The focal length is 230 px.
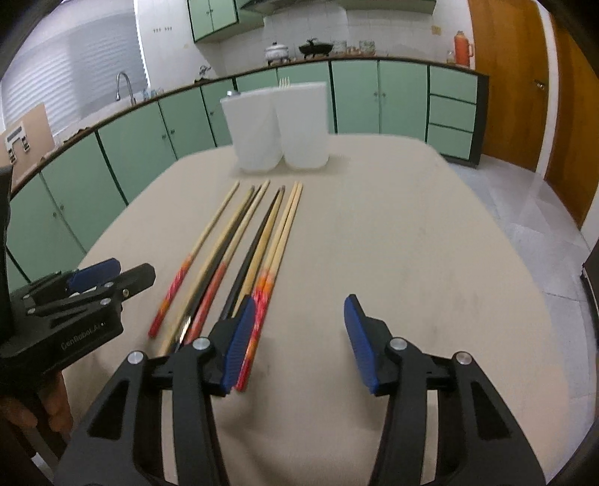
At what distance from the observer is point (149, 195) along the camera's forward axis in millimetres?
359

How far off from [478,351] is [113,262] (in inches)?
11.95

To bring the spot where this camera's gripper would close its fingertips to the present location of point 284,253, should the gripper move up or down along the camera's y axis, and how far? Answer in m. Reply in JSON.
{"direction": "up", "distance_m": 0.029}

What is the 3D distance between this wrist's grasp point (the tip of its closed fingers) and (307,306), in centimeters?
3.0

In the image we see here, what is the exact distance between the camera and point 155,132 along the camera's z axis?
1.203 metres

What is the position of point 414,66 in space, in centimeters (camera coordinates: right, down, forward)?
(79.6, -124.6, 108.5)

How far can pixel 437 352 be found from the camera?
0.379 feet

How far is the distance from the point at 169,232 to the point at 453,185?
37.8 cm

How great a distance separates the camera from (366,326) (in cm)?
9.1

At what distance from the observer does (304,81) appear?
59.78 inches

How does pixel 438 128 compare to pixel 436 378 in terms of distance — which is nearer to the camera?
pixel 436 378

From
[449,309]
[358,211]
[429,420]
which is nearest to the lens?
[429,420]

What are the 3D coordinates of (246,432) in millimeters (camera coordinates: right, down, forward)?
(-31, 107, 95)

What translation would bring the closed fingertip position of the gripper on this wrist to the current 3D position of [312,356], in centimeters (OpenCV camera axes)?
(0.6, 3.2, 0.1)

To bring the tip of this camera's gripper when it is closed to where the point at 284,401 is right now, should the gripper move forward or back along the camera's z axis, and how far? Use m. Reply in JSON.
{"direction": "back", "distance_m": 0.020}

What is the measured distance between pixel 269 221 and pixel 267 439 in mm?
193

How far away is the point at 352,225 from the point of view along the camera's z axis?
217 mm

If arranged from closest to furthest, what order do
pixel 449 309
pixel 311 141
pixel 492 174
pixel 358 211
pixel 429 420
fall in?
pixel 429 420, pixel 449 309, pixel 358 211, pixel 311 141, pixel 492 174

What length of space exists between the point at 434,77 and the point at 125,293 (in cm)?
186.0

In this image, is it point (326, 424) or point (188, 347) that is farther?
point (326, 424)

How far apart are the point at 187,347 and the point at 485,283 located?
8.17 inches

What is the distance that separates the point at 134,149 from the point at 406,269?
5.350ft

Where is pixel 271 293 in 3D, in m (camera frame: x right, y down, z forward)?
(-0.022, 0.037, 0.170)

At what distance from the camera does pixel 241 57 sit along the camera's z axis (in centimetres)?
194.3

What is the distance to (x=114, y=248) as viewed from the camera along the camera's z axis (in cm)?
25.0

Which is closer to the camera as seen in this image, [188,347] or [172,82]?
[188,347]

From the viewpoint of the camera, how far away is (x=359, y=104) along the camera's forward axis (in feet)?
4.897
